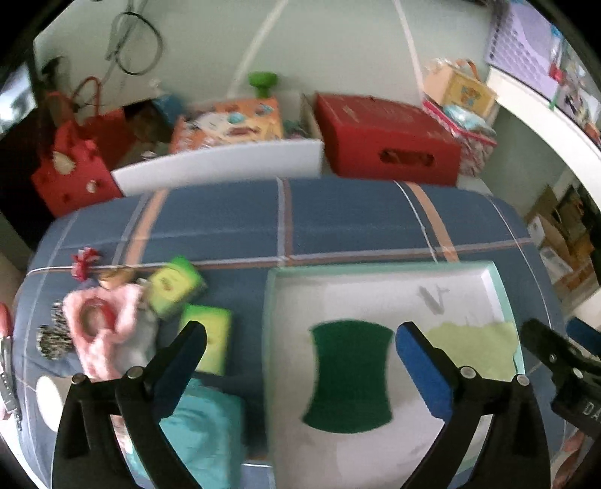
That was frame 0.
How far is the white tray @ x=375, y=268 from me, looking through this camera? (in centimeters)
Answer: 24.1 centimeters
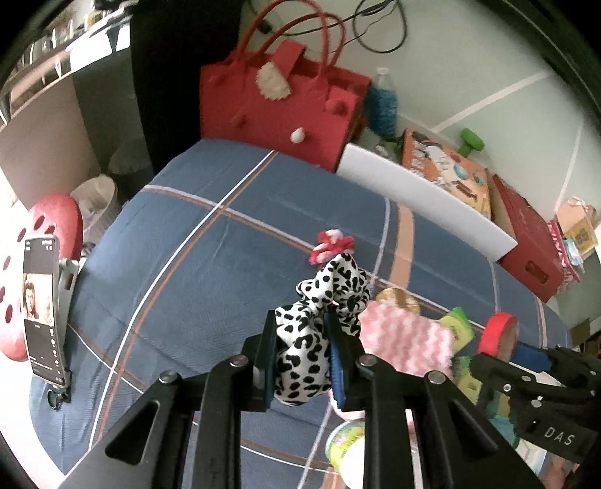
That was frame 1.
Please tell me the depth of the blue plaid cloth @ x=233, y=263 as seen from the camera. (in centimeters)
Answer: 23.2 centimeters
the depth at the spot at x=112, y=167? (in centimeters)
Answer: 49.0 centimeters
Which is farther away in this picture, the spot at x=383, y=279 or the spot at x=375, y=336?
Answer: the spot at x=383, y=279
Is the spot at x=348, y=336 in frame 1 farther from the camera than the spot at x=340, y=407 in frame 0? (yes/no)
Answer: no
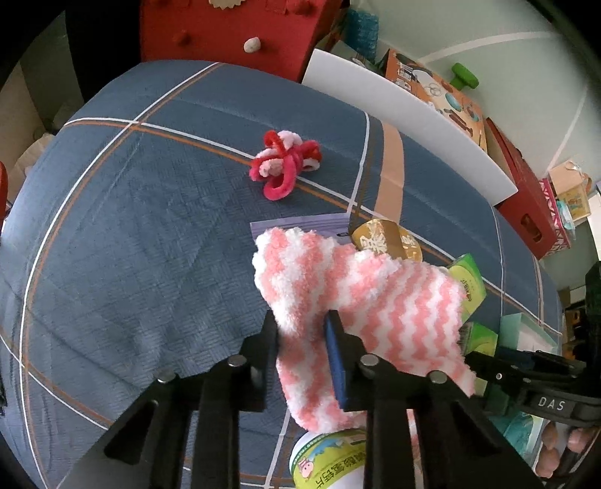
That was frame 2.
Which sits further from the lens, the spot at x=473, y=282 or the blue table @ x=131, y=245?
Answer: the spot at x=473, y=282
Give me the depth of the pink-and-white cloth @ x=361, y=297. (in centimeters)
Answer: 11.8 centimeters
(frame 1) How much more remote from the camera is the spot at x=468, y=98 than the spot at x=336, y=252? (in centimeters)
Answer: 13.6 centimeters
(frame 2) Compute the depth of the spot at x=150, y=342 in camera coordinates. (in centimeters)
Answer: 10.5 centimeters
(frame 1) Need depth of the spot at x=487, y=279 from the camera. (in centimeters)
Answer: 30.2 centimeters
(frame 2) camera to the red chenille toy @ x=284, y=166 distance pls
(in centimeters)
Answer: 13.8 centimeters
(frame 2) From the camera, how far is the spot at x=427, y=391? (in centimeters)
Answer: 6.0 centimeters
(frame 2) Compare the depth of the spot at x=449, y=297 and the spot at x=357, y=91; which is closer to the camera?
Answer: the spot at x=449, y=297
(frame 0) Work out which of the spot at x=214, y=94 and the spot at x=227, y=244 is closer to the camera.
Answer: the spot at x=227, y=244
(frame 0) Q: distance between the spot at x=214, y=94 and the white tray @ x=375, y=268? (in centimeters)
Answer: 62.3 centimeters
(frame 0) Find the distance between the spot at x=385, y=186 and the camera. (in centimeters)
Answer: 35.9 centimeters
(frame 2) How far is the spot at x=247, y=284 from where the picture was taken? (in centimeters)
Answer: 13.2 centimeters
